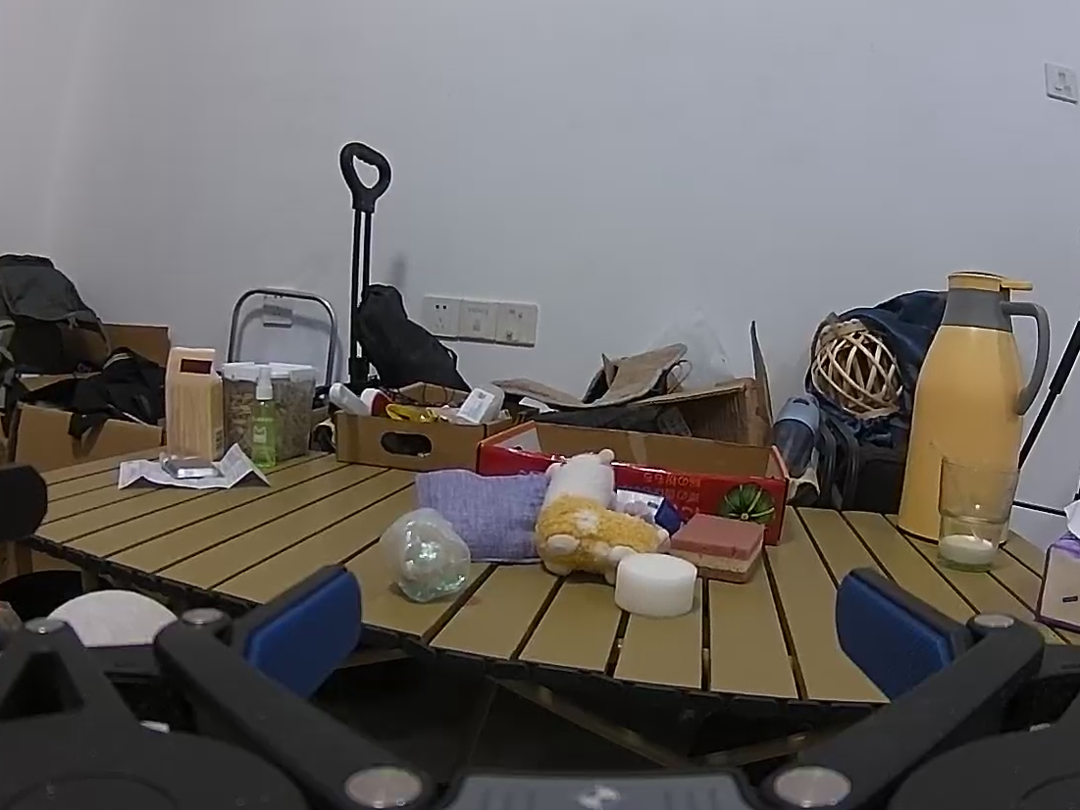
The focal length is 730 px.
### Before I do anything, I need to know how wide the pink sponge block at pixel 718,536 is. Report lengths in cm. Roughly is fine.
Something like 8 cm.

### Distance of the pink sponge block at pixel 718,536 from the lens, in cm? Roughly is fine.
Roughly 64 cm.

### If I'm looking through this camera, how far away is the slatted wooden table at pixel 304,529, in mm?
Looks like 642 mm.

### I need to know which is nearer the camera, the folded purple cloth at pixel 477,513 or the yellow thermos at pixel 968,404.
Going with the folded purple cloth.

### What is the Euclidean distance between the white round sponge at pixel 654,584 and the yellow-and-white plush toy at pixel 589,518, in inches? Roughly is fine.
My estimate is 4 in.

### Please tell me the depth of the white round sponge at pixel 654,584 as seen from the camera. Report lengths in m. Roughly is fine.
Around 0.52 m.

